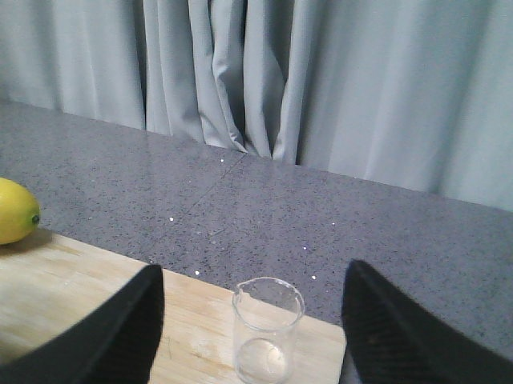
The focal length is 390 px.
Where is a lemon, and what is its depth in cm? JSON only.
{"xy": [14, 209], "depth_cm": 35.8}
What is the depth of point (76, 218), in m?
0.464
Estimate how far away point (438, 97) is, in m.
0.536
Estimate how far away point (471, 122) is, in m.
0.552
